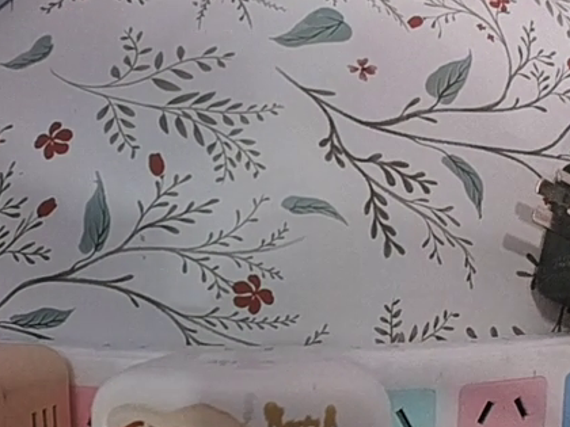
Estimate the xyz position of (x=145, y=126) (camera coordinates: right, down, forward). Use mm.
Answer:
(-55, -35, 179)

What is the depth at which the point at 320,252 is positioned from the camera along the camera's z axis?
170mm

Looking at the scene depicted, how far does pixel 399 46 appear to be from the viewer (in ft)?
0.62

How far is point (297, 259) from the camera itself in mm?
169

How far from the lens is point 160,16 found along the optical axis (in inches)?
7.47

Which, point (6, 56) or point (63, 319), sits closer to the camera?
point (63, 319)

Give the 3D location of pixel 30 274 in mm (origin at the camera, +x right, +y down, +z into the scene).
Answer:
(-101, 24, 165)

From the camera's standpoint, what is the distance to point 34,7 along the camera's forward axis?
0.628ft

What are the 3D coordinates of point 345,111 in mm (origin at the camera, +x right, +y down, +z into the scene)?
(24, -41, 182)

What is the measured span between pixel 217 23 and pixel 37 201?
10.8 centimetres

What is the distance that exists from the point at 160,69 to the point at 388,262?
12.1 cm

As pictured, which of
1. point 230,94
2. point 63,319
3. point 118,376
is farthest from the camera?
point 230,94

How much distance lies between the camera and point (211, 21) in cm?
19.0

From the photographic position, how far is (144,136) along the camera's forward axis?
6.99 inches

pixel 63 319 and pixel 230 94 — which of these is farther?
pixel 230 94

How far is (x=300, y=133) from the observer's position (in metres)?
0.18

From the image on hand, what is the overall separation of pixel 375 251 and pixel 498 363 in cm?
6.1

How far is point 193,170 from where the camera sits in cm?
17.5

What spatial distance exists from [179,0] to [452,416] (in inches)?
7.82

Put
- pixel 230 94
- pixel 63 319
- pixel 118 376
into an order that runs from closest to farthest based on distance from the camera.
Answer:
pixel 118 376 < pixel 63 319 < pixel 230 94

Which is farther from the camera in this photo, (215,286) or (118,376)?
(215,286)

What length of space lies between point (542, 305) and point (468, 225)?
1.83 inches

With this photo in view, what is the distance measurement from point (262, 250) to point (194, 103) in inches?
2.57
